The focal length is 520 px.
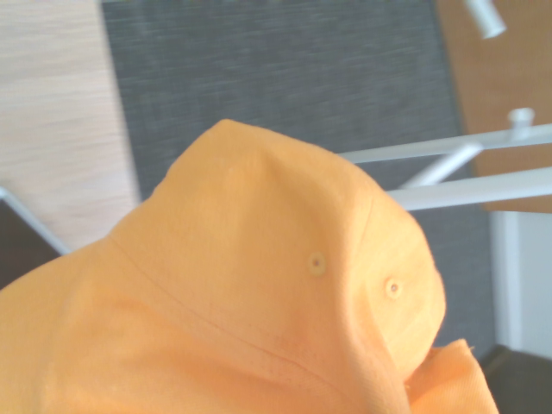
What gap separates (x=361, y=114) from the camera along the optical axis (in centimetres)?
156.6

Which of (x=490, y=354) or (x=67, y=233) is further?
(x=490, y=354)

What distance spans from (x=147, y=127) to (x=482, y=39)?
1117 mm

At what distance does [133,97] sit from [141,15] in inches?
7.01

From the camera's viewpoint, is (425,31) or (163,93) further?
(425,31)

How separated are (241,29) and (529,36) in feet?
2.867

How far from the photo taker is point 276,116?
53.81 inches

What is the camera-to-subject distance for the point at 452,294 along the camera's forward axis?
179.6 cm

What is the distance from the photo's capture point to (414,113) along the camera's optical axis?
67.99 inches

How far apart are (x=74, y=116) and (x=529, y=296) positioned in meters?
1.905

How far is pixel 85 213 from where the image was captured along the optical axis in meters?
0.406

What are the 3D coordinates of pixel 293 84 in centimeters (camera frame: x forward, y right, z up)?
(139.2, 4.4, 31.5)

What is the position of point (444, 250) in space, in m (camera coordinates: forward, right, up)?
(1.742, 0.555, -0.159)

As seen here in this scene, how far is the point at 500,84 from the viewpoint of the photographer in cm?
169.5

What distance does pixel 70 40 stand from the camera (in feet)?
1.276

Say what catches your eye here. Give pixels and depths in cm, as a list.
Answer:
- stand [465,185]: 41.2 cm

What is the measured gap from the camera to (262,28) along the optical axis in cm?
132.2
